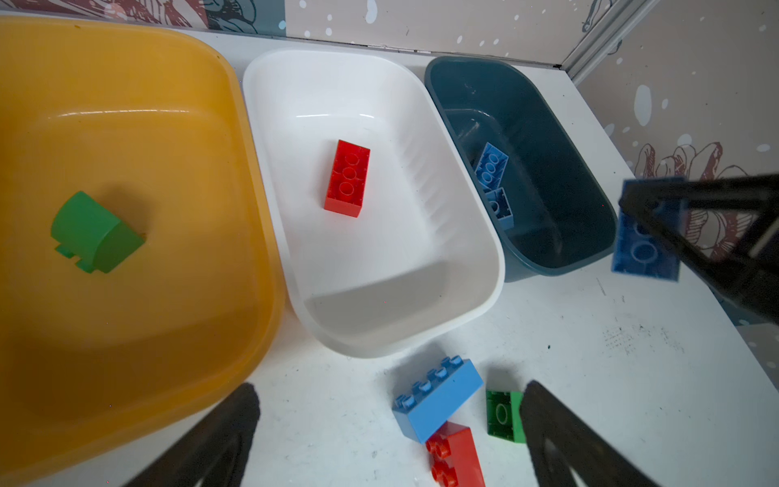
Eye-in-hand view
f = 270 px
- If the green lego @ 93,235 and the red lego @ 350,164 were both pushed rightward across the camera's view, which of the green lego @ 93,235 or the red lego @ 350,164 would be in the lead?
[1] the red lego [2] the green lego
- [1] the red lego
- Would an on-camera flash light the green lego @ 93,235 more strongly than the red lego @ 350,164?
[1] yes [2] no
- [1] yes
- In 'the red lego @ 350,164 is ___ the camera than the green lego @ 93,235', which phrase, closer to or farther from, would make the sentence right?
[1] closer to [2] farther from
- [2] farther from
- Would moving the gripper leftward in the image take it from the red lego @ 350,164 toward the green lego @ 93,235?
[1] yes [2] no
- [1] yes
